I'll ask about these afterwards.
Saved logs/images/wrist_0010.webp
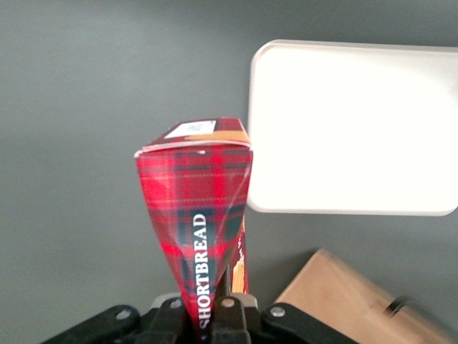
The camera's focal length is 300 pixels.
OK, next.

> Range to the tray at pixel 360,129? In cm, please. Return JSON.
{"estimate_cm": 49.5}
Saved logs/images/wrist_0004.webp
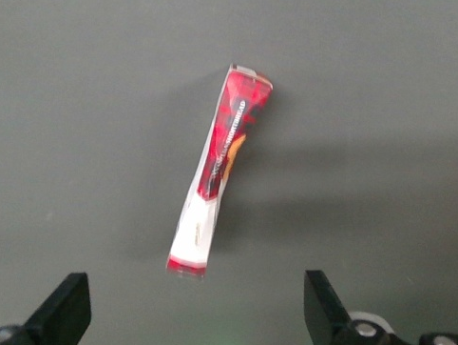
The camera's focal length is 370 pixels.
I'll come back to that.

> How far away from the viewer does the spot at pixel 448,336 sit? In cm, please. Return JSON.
{"estimate_cm": 9.9}
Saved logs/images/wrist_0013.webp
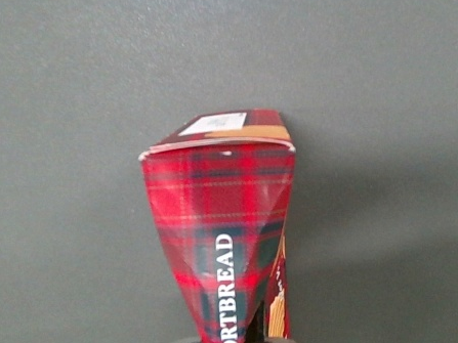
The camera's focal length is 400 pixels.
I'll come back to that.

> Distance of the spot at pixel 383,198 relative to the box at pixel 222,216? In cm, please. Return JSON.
{"estimate_cm": 13.4}
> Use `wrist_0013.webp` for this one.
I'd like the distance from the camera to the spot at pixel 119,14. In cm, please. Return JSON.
{"estimate_cm": 20.3}
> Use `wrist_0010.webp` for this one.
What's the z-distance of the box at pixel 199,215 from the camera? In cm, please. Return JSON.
{"estimate_cm": 10.4}
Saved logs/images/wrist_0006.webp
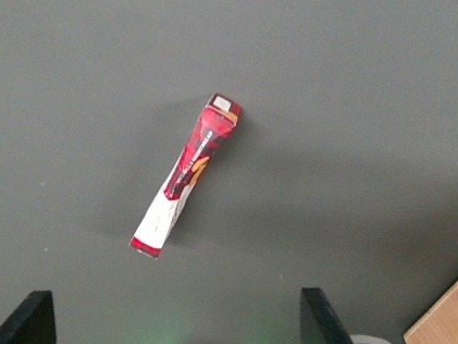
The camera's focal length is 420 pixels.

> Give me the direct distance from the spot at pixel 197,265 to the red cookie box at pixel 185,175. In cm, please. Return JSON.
{"estimate_cm": 19.8}
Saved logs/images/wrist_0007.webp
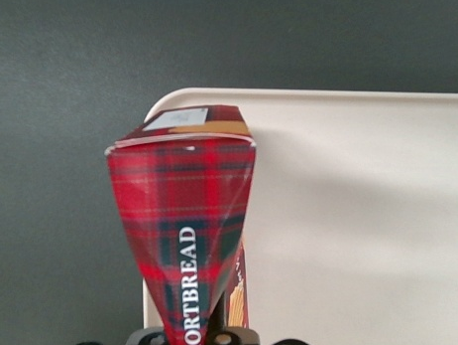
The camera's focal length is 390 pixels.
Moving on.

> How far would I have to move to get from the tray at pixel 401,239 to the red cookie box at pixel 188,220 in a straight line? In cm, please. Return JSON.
{"estimate_cm": 21.3}
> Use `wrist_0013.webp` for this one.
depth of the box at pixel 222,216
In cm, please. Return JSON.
{"estimate_cm": 10.4}
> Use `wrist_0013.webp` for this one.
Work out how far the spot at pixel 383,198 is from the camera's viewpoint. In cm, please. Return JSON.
{"estimate_cm": 20.8}
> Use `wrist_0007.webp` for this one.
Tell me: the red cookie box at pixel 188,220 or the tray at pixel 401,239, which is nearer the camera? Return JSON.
{"estimate": "red cookie box"}
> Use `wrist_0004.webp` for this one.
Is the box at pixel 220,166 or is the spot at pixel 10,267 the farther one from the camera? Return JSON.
{"estimate": "spot at pixel 10,267"}
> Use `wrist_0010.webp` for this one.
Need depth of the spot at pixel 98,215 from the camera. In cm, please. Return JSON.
{"estimate_cm": 51.3}
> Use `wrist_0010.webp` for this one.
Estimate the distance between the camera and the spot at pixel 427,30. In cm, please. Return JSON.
{"estimate_cm": 46.8}
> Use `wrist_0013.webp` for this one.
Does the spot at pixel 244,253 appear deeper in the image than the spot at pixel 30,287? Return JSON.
{"estimate": false}
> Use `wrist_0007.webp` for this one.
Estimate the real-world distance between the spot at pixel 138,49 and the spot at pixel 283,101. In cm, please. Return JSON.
{"estimate_cm": 10.0}
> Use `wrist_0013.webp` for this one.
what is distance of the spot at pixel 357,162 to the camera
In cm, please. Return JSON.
{"estimate_cm": 20.6}
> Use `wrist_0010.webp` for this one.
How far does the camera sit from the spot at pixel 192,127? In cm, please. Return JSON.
{"estimate_cm": 13.0}
